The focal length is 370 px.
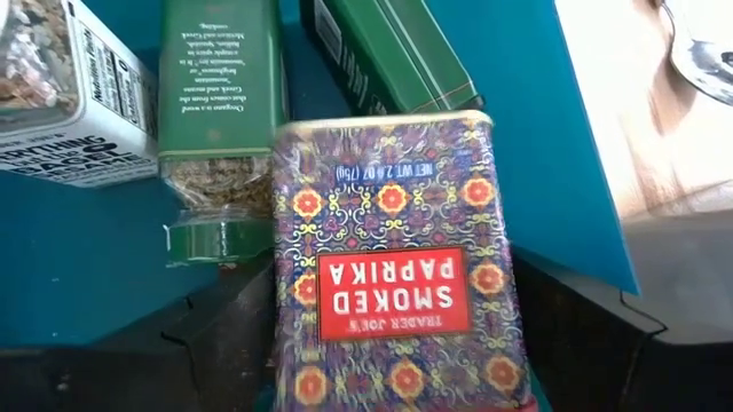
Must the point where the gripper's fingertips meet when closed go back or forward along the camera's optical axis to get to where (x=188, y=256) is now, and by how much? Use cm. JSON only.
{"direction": "forward", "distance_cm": 1.8}

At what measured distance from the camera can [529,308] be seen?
0.295ft

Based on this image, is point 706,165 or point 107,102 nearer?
point 107,102

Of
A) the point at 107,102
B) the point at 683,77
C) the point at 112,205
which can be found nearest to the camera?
the point at 107,102

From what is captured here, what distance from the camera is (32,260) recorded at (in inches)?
6.37

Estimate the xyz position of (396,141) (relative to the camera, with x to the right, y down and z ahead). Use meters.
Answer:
(0.008, -0.016, 0.093)

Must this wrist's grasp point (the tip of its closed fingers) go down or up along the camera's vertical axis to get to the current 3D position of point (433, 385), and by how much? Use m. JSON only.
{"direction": "down", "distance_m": 0.021}

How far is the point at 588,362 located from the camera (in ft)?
0.233

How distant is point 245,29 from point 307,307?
10.4 cm

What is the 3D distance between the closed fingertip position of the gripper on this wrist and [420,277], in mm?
23

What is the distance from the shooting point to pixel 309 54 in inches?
7.12

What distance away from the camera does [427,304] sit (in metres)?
0.085

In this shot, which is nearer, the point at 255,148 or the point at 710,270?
the point at 255,148

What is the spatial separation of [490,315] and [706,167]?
0.664 feet

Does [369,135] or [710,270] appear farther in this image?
[710,270]

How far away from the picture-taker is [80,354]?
0.039m

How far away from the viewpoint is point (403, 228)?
0.290ft

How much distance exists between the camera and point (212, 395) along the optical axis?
6.6cm

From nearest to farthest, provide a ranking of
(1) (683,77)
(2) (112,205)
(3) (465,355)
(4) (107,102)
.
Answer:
(3) (465,355) < (4) (107,102) < (2) (112,205) < (1) (683,77)

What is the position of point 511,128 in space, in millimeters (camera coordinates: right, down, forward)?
(60, -31, 154)

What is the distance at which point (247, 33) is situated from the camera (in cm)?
13.4

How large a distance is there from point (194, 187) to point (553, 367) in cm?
11.7

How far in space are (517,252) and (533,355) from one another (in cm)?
2.6

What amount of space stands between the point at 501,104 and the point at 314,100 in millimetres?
85

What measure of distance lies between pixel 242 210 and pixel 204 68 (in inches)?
2.01

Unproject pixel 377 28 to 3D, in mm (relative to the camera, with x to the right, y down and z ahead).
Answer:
(4, -60, 127)

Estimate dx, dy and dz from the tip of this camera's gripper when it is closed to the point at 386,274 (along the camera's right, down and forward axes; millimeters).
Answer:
(-6, -3, -23)
